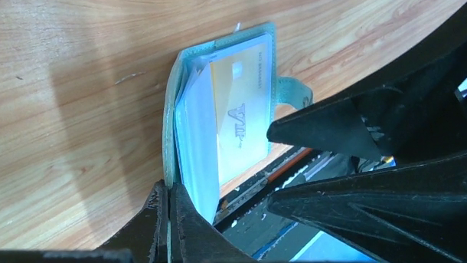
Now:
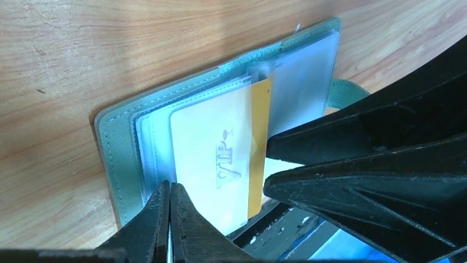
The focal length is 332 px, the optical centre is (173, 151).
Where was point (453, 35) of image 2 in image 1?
[414, 30]
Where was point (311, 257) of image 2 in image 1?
[301, 251]
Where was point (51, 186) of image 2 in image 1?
[33, 156]
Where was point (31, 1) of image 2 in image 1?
[7, 12]
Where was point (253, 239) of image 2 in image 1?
[234, 223]
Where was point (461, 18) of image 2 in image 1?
[417, 13]
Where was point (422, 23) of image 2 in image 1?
[373, 19]
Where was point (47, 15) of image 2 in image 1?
[19, 21]
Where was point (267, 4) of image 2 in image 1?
[204, 7]
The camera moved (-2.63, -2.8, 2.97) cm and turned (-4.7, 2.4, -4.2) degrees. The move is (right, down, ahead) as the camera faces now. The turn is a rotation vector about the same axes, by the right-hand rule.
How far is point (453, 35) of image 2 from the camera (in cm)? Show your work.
Match in image 1: (414, 30)
Lens distortion: too large to triangulate
Depth by eye ≈ 35.9 cm
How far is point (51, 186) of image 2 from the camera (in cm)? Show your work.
Match in image 1: (33, 156)
Lens distortion: small
With the camera's turn undone = (33, 156) rotated by (4.7, -2.4, 4.2) degrees = (17, 118)
Parallax in y = 118 − 186 = -68 px
Pixels from centre = 118 − 151 = -33 px
Depth = (focal length × move down − pixels from centre × move ahead) / parallax = (332 × (-2.8) − (-33) × 2.97) / (-68) = (-929.6 − (-98.01)) / (-68) = -831.59 / (-68) = 12.2 cm
